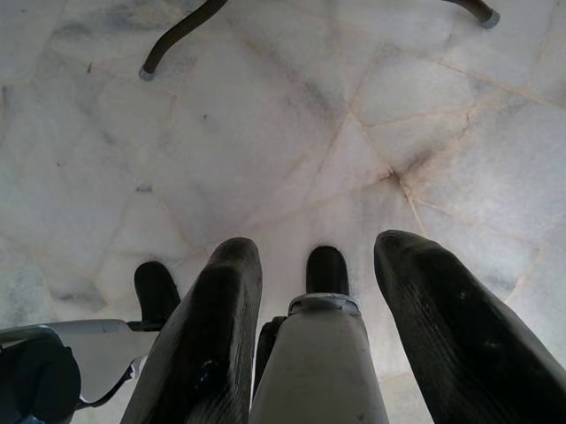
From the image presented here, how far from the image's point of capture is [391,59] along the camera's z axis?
2.055 ft

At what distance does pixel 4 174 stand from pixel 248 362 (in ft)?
2.80

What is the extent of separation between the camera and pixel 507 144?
60.1 centimetres

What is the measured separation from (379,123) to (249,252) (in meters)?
0.59

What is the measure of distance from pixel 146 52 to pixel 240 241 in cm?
72.4

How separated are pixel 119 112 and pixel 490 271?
736 millimetres

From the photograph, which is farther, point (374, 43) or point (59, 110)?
point (59, 110)

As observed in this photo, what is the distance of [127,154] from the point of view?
0.69m

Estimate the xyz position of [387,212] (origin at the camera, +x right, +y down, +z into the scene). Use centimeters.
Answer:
(18.1, 0.8, 61.4)

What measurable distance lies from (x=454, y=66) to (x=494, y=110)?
10.3 centimetres

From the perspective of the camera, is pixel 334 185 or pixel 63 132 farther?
pixel 63 132

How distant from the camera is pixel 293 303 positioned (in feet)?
1.13

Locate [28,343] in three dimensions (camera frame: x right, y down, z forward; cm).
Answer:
(-22.2, 11.8, 31.0)

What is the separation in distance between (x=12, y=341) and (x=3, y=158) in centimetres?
56.3

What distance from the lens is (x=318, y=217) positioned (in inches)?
24.68

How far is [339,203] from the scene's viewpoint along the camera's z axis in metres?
0.62

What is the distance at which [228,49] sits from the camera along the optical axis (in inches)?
26.25

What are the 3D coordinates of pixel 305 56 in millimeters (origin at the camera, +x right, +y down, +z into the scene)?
(41, -275, 644)

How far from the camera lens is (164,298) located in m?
0.63

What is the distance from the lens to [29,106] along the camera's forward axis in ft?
2.36

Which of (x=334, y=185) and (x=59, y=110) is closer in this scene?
(x=334, y=185)
